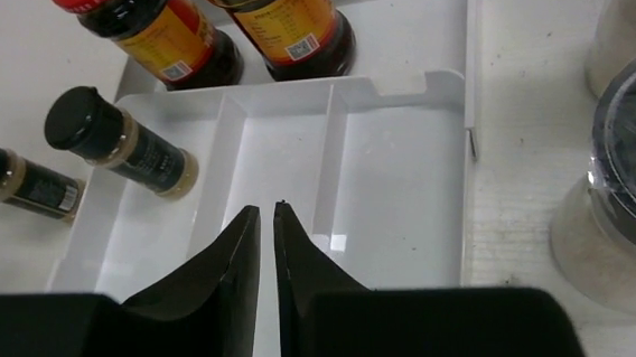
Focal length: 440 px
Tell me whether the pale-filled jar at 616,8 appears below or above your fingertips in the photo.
In the photo, the pale-filled jar at 616,8 is above the fingertips.
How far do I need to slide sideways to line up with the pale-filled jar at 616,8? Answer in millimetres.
149 mm to the right, roughly.
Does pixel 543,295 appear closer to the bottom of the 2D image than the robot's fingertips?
Yes.
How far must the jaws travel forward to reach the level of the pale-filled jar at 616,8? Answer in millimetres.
87 mm ahead.
